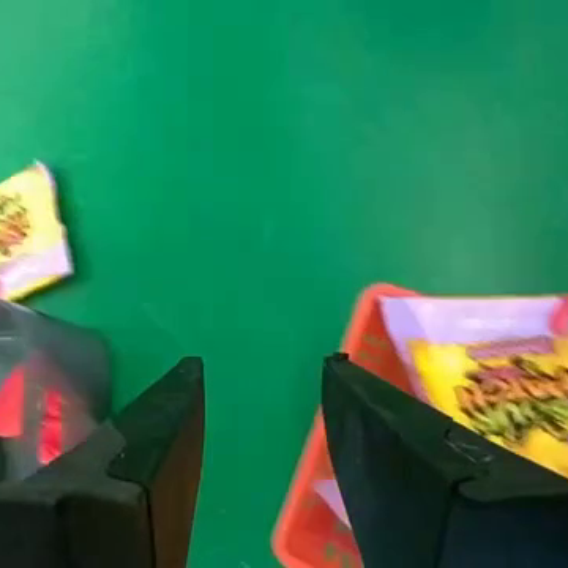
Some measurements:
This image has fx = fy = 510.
fingertips to the yellow candy bag seen at [529, 384], forward component along the gripper's axis only? -> 5 cm in the pointing direction.
Shift needed to aim at the yellow candy bag seen at [529, 384], excluding any forward motion? -> 10 cm right and 3 cm down.
